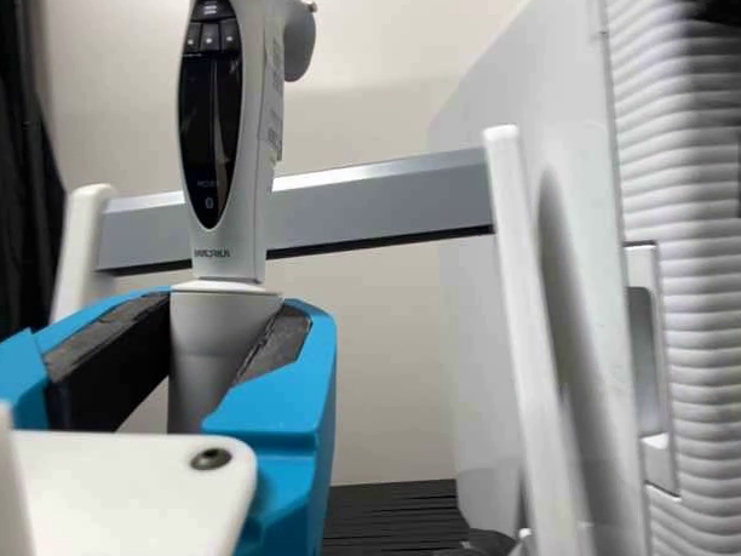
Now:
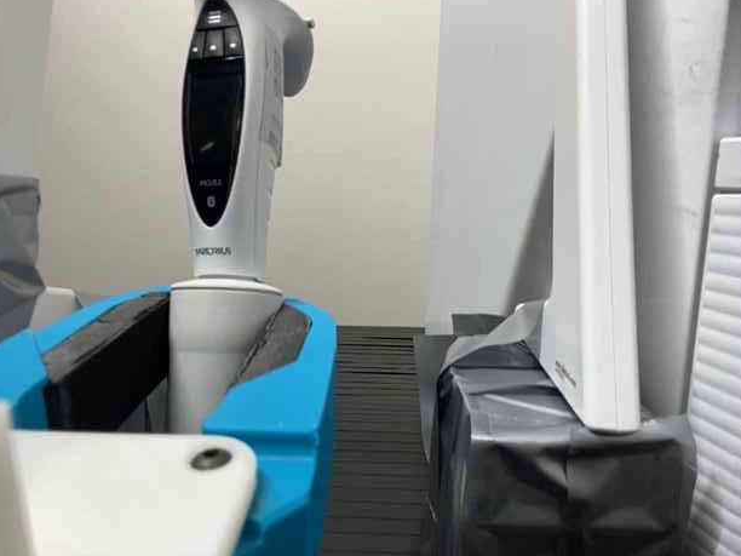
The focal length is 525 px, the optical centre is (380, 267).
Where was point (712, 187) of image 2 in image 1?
[645, 477]
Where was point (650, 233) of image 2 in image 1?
[611, 496]
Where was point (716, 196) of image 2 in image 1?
[648, 487]
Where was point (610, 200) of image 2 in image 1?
[557, 501]
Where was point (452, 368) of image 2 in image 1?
out of view
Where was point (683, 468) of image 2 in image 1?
out of view
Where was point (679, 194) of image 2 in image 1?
[624, 472]
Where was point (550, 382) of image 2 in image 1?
out of view
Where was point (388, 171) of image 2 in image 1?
[415, 314]
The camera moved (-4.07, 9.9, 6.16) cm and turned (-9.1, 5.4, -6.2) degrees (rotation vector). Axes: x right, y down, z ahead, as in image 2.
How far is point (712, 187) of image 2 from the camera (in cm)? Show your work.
Same point in image 1: (645, 477)
Lens distortion: small
Corrected for the turn = (645, 477) rotated by (9.1, -5.4, 6.2) degrees = (557, 401)
Parallax in y = 401 - 187 = 214 px
Pixels from centre = 401 - 267 = 134 px
Depth = (focal length × move down - pixels from centre × move ahead) / parallax = (525 × 9.9 - 134 × 6.16) / 214 = (5197.5 - 825.44) / 214 = 4372.06 / 214 = 20.4 cm
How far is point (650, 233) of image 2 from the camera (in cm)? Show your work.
Same point in image 1: (611, 496)
Lens distortion: small
Corrected for the turn = (611, 496) rotated by (9.1, -5.4, 6.2) degrees = (524, 415)
Parallax in y = 415 - 233 = 182 px
Pixels from centre = 415 - 267 = 148 px
Depth = (focal length × move down - pixels from centre × move ahead) / parallax = (525 × 9.9 - 148 × 6.16) / 182 = (5197.5 - 911.68) / 182 = 4285.82 / 182 = 23.5 cm
